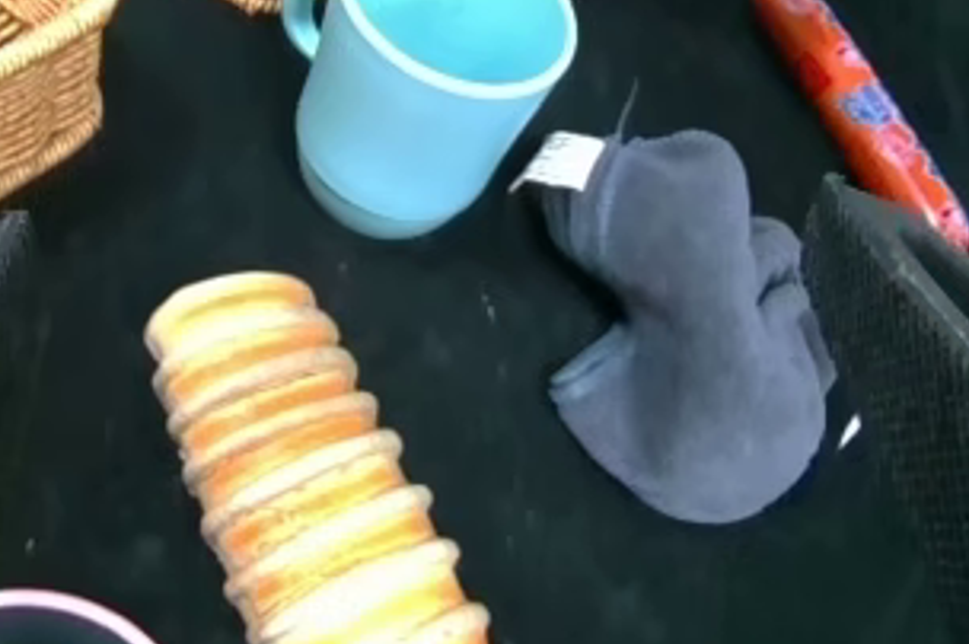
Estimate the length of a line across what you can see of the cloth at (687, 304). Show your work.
Physical span: about 13.8 cm
Opposite edges: (677, 135), (701, 520)
Apparent span = sqrt((701 - 677)^2 + (520 - 135)^2) = 386 px
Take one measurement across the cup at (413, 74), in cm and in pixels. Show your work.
Physical span: about 7.8 cm
Opposite edges: (310, 58), (543, 96)
Apparent span = sqrt((543 - 310)^2 + (96 - 58)^2) = 236 px
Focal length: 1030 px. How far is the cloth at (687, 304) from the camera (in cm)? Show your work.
Depth = focal length * physical span / apparent span = 1030 * 13.8 / 386 = 36.8 cm
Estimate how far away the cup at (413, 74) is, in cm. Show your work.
Depth = focal length * physical span / apparent span = 1030 * 7.8 / 236 = 34.0 cm
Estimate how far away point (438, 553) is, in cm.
28.7
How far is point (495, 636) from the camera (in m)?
0.315
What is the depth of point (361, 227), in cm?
38.0
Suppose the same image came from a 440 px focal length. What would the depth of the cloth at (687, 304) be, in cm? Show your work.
Depth = focal length * physical span / apparent span = 440 * 13.8 / 386 = 15.7 cm
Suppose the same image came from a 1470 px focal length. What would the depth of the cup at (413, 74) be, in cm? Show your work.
Depth = focal length * physical span / apparent span = 1470 * 7.8 / 236 = 48.6 cm
